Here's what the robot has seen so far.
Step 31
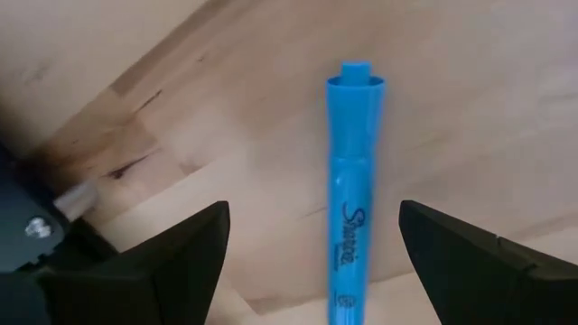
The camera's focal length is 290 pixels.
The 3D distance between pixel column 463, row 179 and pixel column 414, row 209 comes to 3.5 cm.
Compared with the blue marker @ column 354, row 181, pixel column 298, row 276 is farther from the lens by 5.3 cm.
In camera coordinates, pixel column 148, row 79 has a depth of 11.2 cm.
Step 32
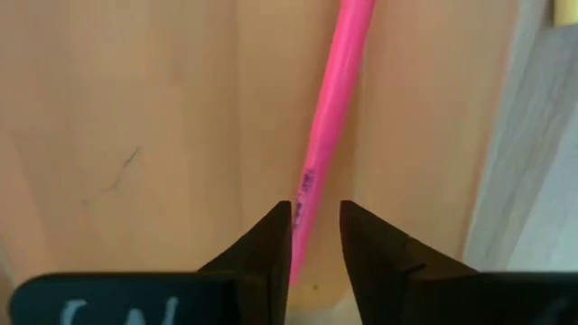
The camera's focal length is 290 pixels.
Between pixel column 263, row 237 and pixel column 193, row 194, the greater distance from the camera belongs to pixel column 193, row 194.
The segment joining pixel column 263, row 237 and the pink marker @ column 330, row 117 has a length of 5.2 cm.
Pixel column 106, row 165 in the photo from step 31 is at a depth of 13.5 cm.
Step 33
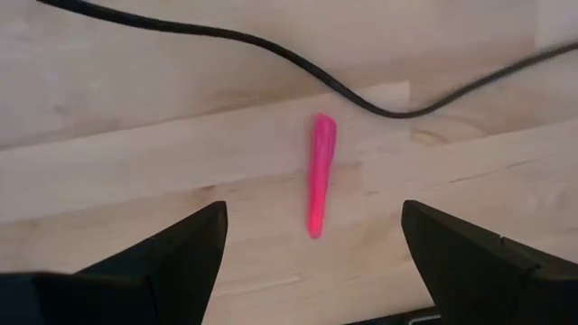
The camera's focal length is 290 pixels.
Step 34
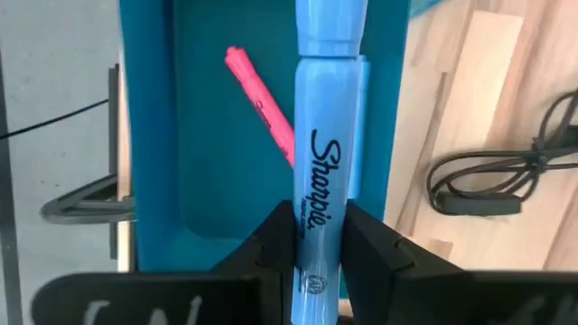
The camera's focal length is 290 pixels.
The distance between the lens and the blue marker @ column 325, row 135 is 7.8 cm.
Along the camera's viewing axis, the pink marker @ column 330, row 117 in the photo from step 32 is 10.6 cm out.
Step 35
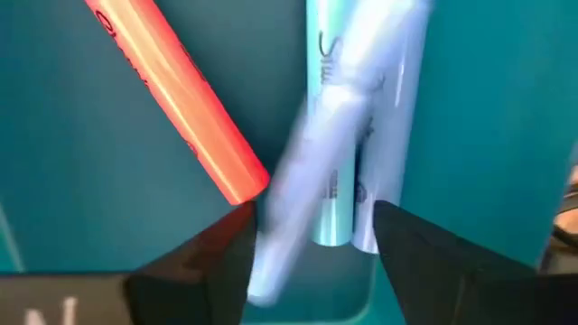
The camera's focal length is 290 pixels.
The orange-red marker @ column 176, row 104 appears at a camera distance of 9.3 cm.
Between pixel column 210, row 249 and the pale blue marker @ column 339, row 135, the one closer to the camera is pixel column 210, row 249.
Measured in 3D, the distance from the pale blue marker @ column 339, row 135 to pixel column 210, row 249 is 5.4 cm.
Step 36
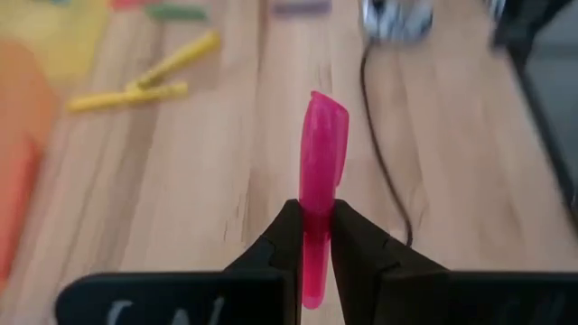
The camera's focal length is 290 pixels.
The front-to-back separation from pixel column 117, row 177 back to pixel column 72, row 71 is 5.2 cm.
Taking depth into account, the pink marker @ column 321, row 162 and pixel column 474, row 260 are 27.3 cm apart.
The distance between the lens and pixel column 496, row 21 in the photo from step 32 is 11.0 cm.
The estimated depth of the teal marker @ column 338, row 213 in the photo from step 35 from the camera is 11.1 cm.
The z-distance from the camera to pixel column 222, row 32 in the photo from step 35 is 10.6 cm.
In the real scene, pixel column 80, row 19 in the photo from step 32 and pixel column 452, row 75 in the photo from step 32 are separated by 14.1 cm, point to point.
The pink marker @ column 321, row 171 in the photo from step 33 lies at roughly 18.9 cm from the camera.
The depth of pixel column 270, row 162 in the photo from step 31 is 12.3 cm.
